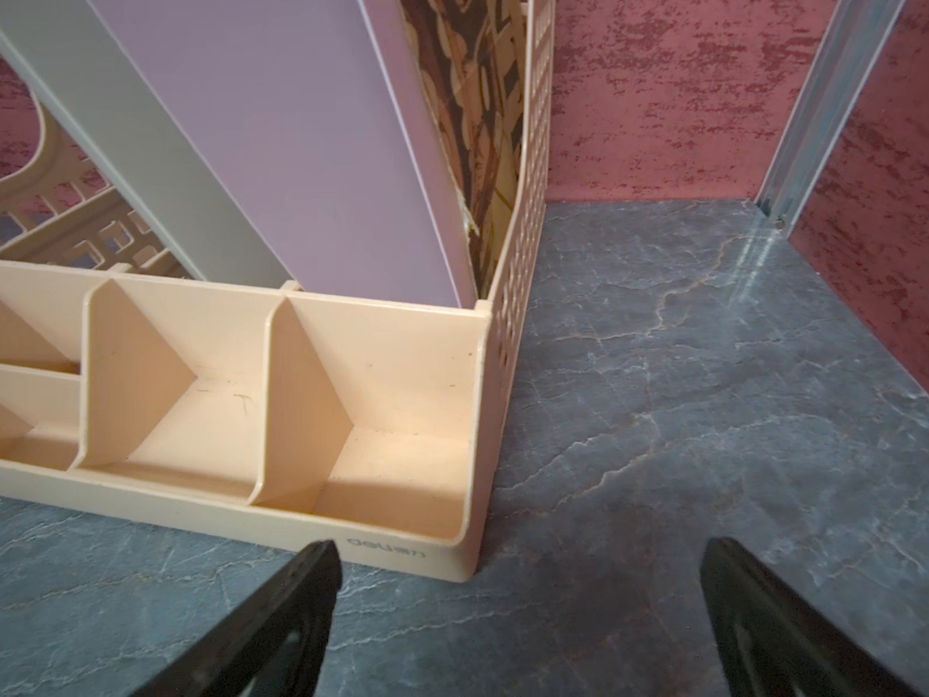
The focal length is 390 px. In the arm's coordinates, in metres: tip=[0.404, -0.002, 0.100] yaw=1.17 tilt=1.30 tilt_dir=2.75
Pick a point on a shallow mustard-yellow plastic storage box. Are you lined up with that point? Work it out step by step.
Shallow mustard-yellow plastic storage box: at (287, 417)
Spot straight below the gripper: (523, 660)
Gap right in the picture ≈ -0.097 m
Gap up in the picture ≈ 0.065 m
Picture right, in the arm's axes = (cos(yaw), sin(yaw)) = (cos(1.17), sin(1.17)) = (0.390, 0.921)
Picture up, in the arm's axes = (-sin(yaw), cos(yaw)) = (-0.921, 0.390)
Move = gap right × picture right + gap up × picture up = -0.097 × (0.390, 0.921) + 0.065 × (-0.921, 0.390) = (-0.098, -0.064) m
New position = tip + move = (0.404, -0.002) + (-0.098, -0.064) = (0.306, -0.066) m
Distance to move = √((-0.098)² + (-0.064)²) = 0.117 m
Lined up (within 0.02 m)? 0.117 ≥ 0.02, so no
